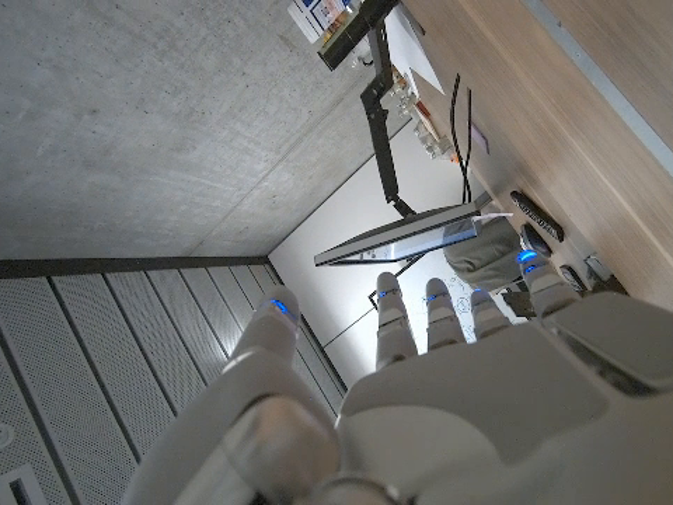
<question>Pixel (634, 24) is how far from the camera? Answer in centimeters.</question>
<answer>roughly 16.8 centimeters</answer>
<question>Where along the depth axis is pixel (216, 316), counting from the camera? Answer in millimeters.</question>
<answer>roughly 1968 millimeters</answer>
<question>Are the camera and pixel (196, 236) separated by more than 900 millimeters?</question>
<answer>yes</answer>
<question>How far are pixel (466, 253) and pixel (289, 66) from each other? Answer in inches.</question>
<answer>roughly 43.0 inches</answer>
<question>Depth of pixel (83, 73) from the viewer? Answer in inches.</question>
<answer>roughly 39.9 inches</answer>
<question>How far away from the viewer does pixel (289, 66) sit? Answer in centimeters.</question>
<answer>roughly 137.3 centimeters</answer>
